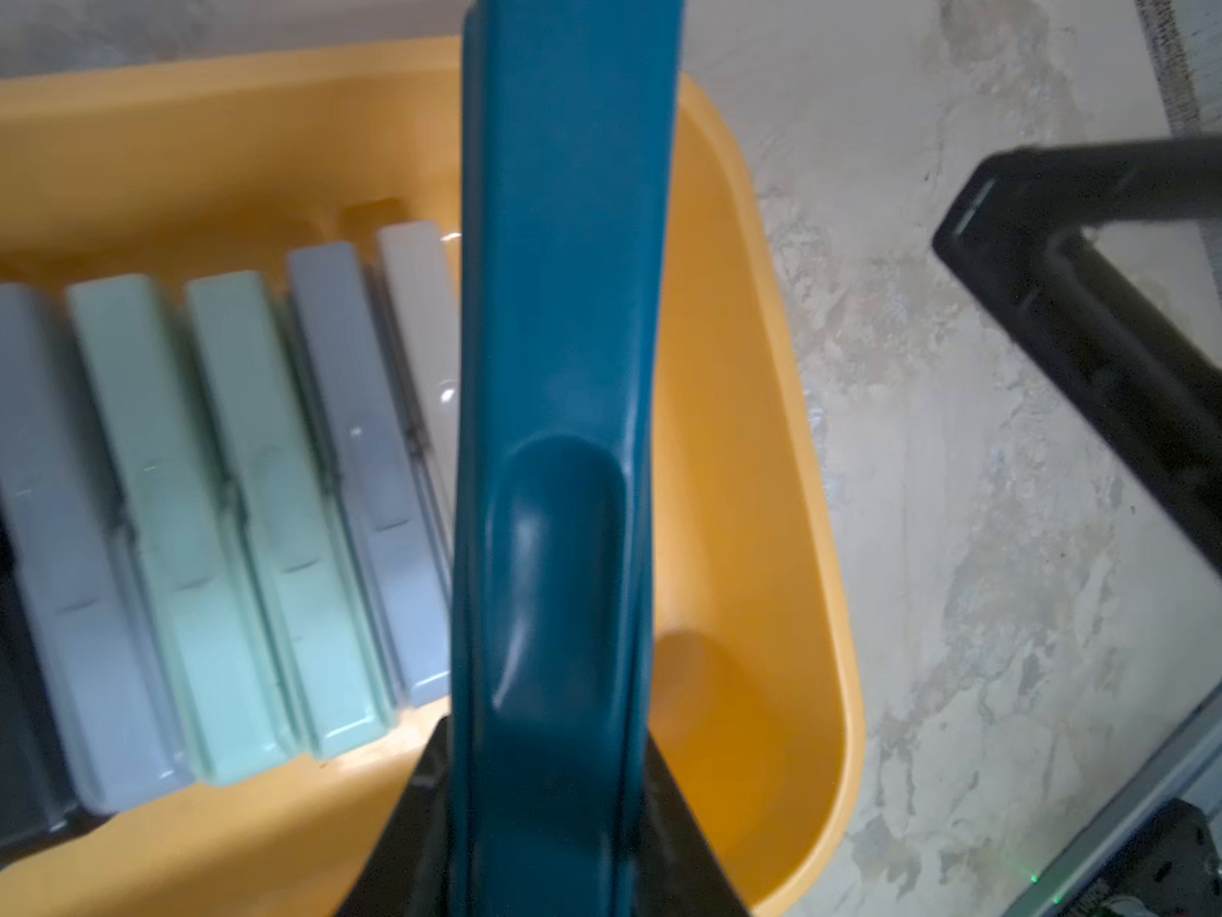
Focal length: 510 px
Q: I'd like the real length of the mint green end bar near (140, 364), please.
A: around 135 mm
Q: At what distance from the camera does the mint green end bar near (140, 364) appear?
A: around 137 mm
